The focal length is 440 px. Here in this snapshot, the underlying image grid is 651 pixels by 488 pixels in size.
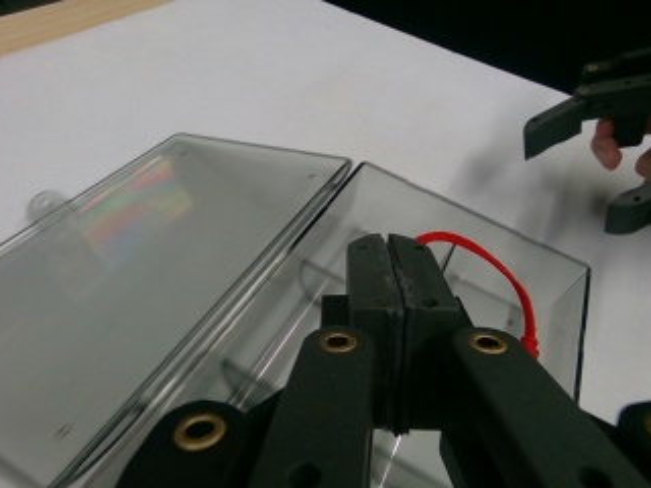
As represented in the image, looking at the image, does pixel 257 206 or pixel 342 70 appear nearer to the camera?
pixel 257 206

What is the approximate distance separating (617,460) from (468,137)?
0.33 metres

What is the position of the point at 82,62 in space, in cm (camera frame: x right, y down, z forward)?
(-18.1, -13.6, 33.5)

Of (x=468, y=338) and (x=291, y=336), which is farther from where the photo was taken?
(x=291, y=336)

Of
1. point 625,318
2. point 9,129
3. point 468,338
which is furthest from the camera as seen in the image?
point 9,129

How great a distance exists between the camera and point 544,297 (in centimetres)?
22.7

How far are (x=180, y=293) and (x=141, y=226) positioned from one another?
5.0 centimetres

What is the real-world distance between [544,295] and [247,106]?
0.24m

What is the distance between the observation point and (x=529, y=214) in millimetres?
295

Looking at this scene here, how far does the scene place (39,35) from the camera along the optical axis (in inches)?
15.49

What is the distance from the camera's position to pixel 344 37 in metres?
0.44

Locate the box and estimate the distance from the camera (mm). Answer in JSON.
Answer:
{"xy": [167, 295], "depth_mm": 210}

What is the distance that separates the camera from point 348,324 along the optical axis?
0.09 metres

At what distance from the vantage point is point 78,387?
0.578 feet

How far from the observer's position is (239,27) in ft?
1.36

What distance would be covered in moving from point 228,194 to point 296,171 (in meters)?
0.05

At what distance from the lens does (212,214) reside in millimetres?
251

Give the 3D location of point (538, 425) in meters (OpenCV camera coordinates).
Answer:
(0.026, 0.022, 0.053)
